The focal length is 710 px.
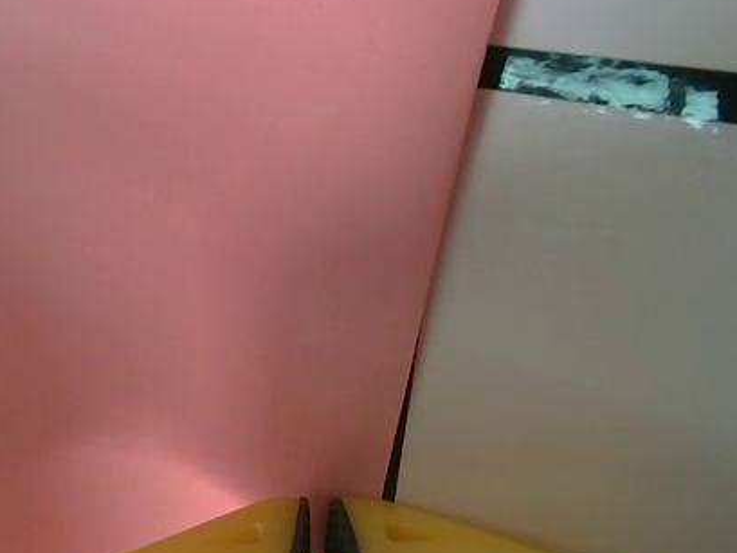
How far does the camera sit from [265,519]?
0.263 feet

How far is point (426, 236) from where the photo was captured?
0.075 metres

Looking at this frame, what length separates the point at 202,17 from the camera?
79 mm

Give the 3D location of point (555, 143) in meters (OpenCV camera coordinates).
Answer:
(0.017, -0.012, 0.067)

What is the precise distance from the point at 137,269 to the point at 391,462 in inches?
1.65

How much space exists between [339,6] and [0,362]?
82 mm

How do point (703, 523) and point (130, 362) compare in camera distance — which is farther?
point (130, 362)

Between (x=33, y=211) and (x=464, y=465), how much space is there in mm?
70

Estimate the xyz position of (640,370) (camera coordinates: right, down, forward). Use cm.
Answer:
(2.5, 0.9, 6.8)

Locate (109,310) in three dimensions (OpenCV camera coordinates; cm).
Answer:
(-3.7, 0.5, 9.9)

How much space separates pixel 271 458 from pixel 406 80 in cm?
5.1

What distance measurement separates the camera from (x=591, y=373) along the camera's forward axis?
0.071 metres

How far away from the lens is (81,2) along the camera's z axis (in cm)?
8.7

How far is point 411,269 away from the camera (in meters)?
0.077

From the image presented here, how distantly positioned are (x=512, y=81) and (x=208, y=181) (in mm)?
38

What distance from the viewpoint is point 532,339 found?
2.87 inches

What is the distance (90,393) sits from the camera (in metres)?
0.104

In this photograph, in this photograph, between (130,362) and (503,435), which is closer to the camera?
(503,435)

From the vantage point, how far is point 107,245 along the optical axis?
0.313ft

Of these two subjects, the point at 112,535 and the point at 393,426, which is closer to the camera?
the point at 393,426

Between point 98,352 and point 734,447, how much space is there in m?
0.081
